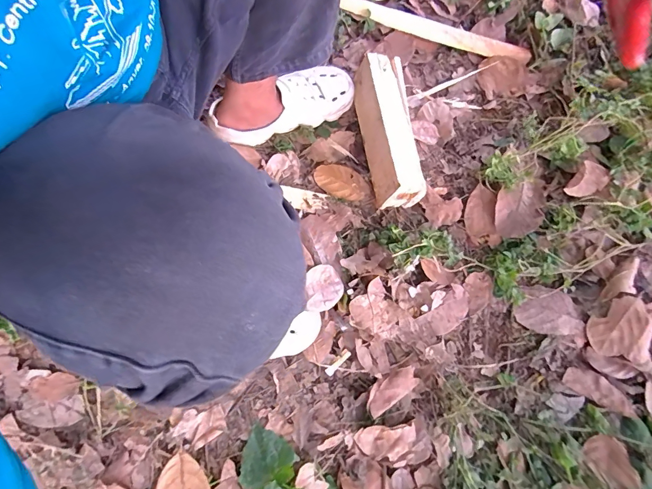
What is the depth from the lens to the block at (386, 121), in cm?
68.1
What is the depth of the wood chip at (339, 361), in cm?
58.7
